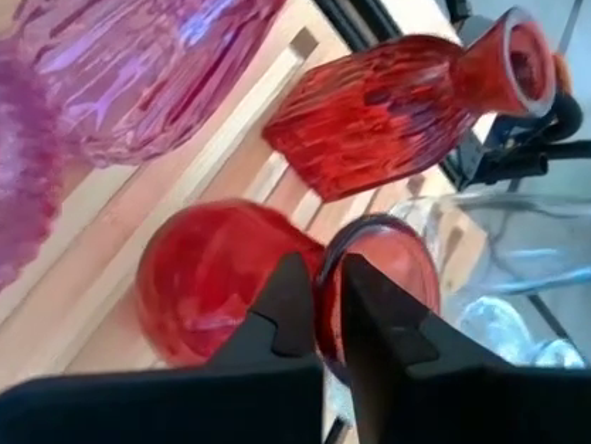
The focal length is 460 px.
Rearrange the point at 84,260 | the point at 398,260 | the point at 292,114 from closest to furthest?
1. the point at 398,260
2. the point at 84,260
3. the point at 292,114

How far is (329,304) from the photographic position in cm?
9.1

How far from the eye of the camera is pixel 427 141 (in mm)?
180

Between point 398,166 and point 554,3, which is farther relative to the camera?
point 554,3

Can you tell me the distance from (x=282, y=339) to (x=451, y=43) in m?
0.144

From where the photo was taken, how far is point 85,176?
16.8 centimetres

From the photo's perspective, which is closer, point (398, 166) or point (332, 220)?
point (398, 166)

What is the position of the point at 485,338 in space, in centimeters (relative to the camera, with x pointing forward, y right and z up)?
(17.9, 7.2, -4.4)

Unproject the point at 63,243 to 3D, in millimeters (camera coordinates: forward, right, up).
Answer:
(162, -84, -8)

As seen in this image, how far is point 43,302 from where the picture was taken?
15.7 cm

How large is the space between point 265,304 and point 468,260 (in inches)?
9.78

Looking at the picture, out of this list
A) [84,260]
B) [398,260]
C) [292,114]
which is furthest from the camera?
[292,114]

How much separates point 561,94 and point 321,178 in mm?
1330

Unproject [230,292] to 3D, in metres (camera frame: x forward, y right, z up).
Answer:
(0.151, -0.022, -0.023)

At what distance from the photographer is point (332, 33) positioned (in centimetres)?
25.3

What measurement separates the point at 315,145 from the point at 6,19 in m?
0.128

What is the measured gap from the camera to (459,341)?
0.067 meters

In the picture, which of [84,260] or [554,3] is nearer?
[84,260]

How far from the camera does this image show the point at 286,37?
233 mm

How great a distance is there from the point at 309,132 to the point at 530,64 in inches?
3.47

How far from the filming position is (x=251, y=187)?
8.30 inches

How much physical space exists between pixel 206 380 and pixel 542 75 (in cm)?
16.7

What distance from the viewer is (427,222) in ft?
0.878
